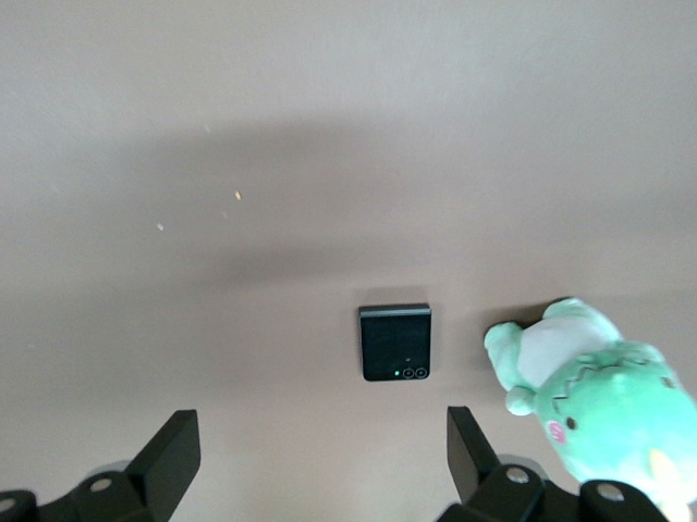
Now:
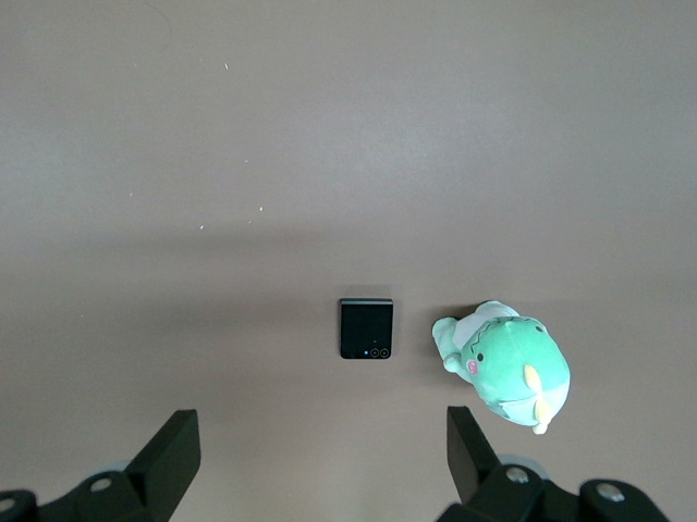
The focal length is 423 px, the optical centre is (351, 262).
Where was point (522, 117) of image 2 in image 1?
[633, 19]
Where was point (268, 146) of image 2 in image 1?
[235, 102]
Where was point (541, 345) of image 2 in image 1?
[677, 415]
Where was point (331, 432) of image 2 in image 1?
[359, 458]
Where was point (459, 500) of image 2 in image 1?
on the gripper
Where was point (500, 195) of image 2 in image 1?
[588, 149]
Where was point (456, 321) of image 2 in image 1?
[520, 332]
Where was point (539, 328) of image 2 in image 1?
[669, 382]
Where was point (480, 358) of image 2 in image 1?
[571, 425]
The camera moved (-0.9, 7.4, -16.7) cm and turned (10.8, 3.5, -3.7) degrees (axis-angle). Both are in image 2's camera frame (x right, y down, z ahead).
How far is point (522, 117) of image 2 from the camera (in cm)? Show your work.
Same point in image 1: (633, 19)
Lens distortion: small
Without the rotation = (633, 19) rotated by (-10.8, -3.5, 3.7) degrees = (588, 137)
Parallax in x = 588 − 522 = 66 px
Pixels from centre = 588 − 351 = 237 px
Depth = (focal length × move right − pixels from centre × move ahead) ÷ parallax = (423 × (-0.9) − 237 × (-16.7)) ÷ 66 = (-380.7 − (-3957.9)) ÷ 66 = 3577.2 ÷ 66 = 54.2 cm
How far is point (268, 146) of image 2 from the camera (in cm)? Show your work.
Same point in image 1: (235, 102)
Lens distortion: small
Without the rotation = (235, 102) rotated by (-10.8, -3.5, 3.7) degrees = (221, 178)
Parallax in x = 221 − 268 = -47 px
Pixels from centre = 221 − 351 = -130 px
Depth = (focal length × move right − pixels from centre × move ahead) ÷ parallax = (423 × (-0.9) − (-130) × (-16.7)) ÷ (-47) = (-380.7 − 2171) ÷ (-47) = -2551.7 ÷ (-47) = 54.3 cm
